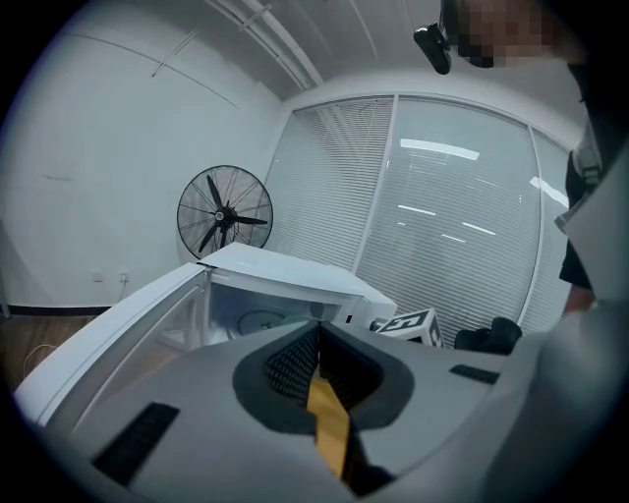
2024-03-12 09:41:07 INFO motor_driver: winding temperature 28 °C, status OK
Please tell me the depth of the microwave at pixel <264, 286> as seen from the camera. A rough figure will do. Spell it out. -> twenty-six centimetres
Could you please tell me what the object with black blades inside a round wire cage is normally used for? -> Moving air to cool a room
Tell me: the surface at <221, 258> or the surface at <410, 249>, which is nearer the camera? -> the surface at <221, 258>
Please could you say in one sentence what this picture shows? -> A gripper's camera looks out over an open white microwave in a room with a black fan, glass panels with blinds, and a person partly in view on the right.
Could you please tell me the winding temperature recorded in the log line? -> The recorded winding temperature is 28 °C.
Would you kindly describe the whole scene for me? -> A wide fisheye view shows a room with pale walls, large glass panels with blinds, and a black fan near the corner. In front is a white microwave with its door open, and a grey gripper with dark padded jaws fills the bottom of the view. A person is partly visible on the right, with their face blurred out.
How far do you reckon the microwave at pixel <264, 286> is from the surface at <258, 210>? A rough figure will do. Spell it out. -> ninety-six centimetres
